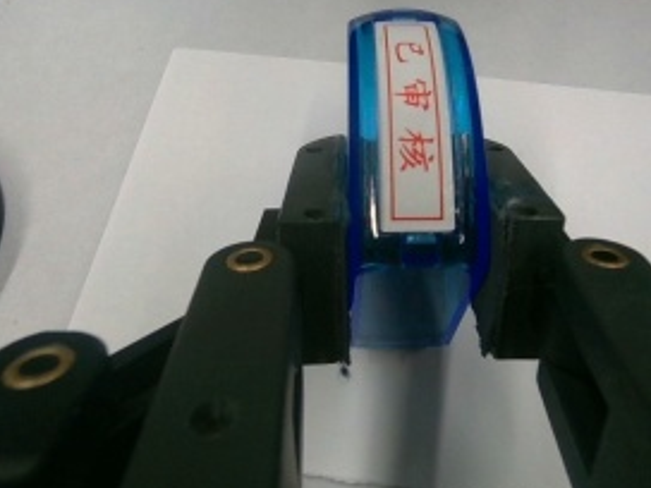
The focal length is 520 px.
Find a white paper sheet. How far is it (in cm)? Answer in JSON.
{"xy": [432, 424], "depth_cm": 10.9}
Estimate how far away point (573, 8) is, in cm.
15.9
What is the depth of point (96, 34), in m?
0.156
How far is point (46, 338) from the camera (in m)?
0.063
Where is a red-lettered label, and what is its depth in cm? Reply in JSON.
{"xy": [417, 175], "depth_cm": 9.1}
